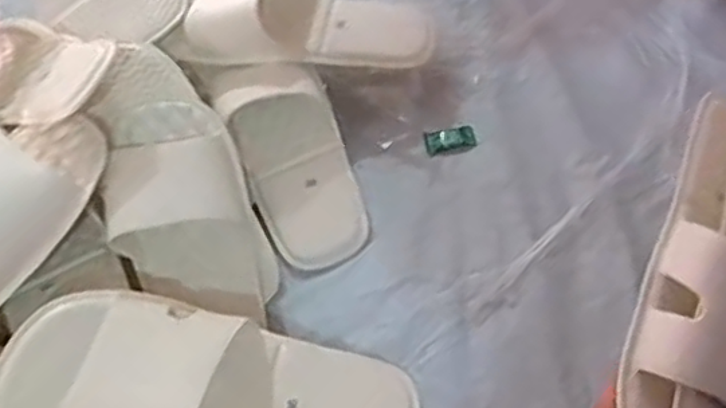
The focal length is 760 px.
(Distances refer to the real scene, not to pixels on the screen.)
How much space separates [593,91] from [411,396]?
0.315 meters

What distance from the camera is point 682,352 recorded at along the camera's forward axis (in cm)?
41.3

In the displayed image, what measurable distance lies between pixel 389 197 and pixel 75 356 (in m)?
0.268

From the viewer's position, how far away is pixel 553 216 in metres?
0.620

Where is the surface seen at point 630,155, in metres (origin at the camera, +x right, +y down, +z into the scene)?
(0.229, -0.042, 0.628)

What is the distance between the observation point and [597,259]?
1.953 feet

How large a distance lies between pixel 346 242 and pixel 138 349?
0.629 feet

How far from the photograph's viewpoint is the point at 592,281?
0.588m

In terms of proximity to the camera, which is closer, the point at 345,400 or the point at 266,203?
the point at 345,400

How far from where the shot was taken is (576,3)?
2.326 ft

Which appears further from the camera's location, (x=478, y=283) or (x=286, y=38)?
(x=286, y=38)

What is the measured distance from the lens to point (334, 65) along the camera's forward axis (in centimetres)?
69.1

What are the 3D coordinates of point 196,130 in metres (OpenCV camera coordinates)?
(-0.133, -0.061, 0.638)

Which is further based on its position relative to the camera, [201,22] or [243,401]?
[201,22]

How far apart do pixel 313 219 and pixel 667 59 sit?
1.156ft

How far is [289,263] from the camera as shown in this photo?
0.649 m

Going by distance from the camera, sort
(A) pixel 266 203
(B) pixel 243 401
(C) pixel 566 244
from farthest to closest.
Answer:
(A) pixel 266 203, (C) pixel 566 244, (B) pixel 243 401

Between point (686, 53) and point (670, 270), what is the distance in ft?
0.991

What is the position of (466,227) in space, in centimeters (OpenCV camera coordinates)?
(8.8, 1.9, 63.4)

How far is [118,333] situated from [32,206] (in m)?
0.124

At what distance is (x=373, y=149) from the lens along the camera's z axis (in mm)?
688

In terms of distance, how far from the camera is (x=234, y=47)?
669 millimetres

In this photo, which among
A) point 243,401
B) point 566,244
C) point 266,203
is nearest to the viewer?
point 243,401
